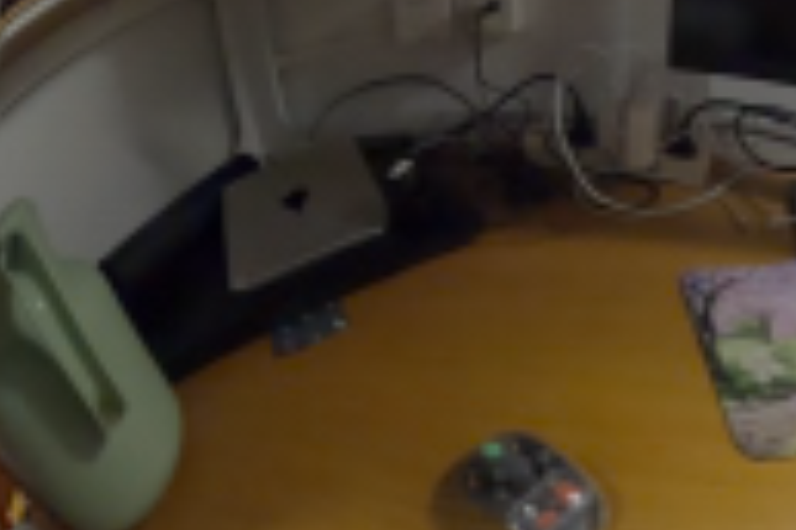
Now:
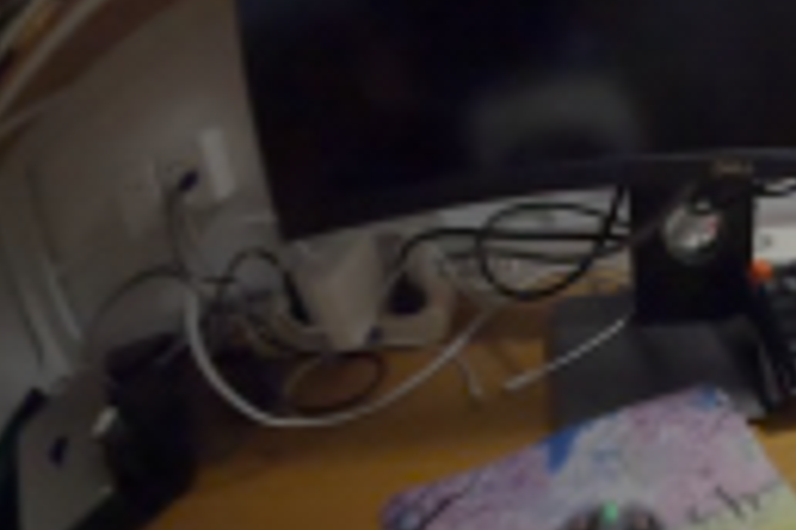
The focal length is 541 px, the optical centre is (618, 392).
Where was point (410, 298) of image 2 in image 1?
[687, 148]
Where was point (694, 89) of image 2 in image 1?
out of view
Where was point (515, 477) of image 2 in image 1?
[782, 277]
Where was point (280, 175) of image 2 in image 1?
[687, 24]
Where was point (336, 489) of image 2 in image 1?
[634, 260]
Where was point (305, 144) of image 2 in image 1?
[714, 12]
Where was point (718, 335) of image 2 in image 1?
out of view
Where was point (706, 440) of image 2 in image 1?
out of view
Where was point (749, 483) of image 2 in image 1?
out of view
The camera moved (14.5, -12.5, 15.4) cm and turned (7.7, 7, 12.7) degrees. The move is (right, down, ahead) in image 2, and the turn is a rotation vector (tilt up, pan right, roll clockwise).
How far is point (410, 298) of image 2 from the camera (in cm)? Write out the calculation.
In image 1: (687, 148)
Lens distortion: too large to triangulate
Estimated depth ~ 48.8 cm
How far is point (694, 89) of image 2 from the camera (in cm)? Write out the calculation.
In image 1: out of view, so can't triangulate
Estimated depth ~ 26.0 cm
